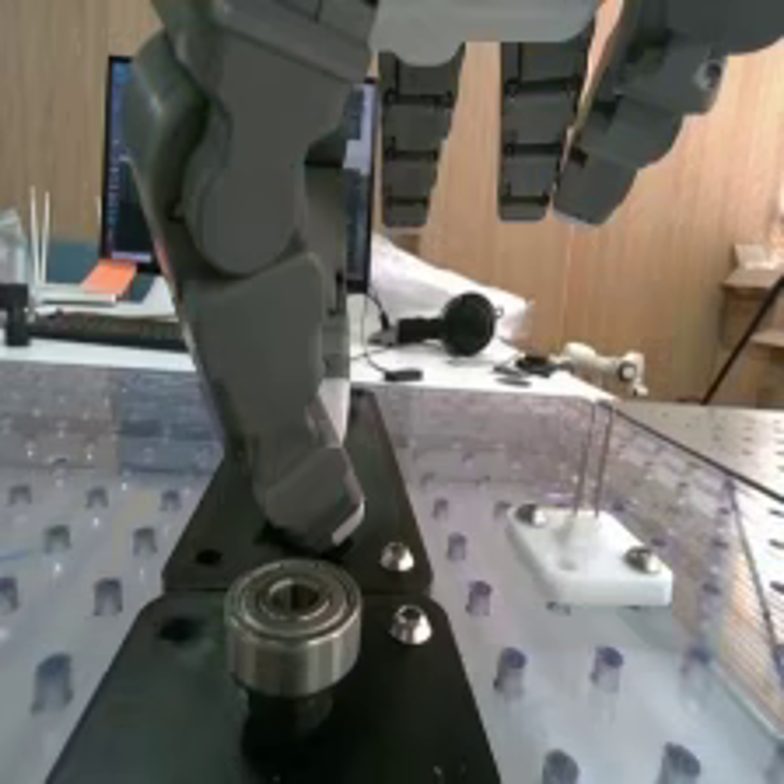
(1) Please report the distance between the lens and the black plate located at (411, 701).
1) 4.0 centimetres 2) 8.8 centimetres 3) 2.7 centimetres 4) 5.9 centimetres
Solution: 2
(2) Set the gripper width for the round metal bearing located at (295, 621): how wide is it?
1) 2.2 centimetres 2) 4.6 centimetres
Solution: 1
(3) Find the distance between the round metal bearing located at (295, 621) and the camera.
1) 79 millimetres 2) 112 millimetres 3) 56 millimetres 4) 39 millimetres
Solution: 1
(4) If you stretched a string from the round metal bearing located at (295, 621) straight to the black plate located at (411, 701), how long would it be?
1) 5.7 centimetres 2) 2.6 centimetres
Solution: 2
